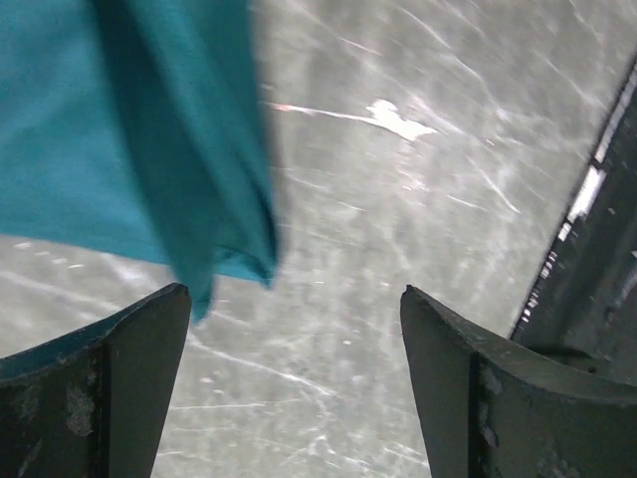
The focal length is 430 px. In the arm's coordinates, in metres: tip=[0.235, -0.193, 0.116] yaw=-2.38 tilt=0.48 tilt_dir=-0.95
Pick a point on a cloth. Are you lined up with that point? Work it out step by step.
Cloth: pixel (78, 124)
Where the gripper would land: (287, 196)
Error right in the image ≈ -0.107 m
Error up in the image ≈ 0.043 m
Image right, in the arm's axes = (cos(yaw), sin(yaw)) = (cos(-2.38), sin(-2.38)) = (-0.724, -0.690)
Image up, in the arm's axes = (-sin(yaw), cos(yaw)) = (0.690, -0.724)
Move = error right × image right + error up × image up = -0.107 × (-0.724, -0.690) + 0.043 × (0.690, -0.724) = (0.107, 0.043) m
Target = tip + move = (0.235, -0.193) + (0.107, 0.043) = (0.342, -0.150) m
Distance to move = √(0.107² + 0.043²) = 0.115 m
Lined up (within 0.02 m)? 0.115 ≥ 0.02, so no
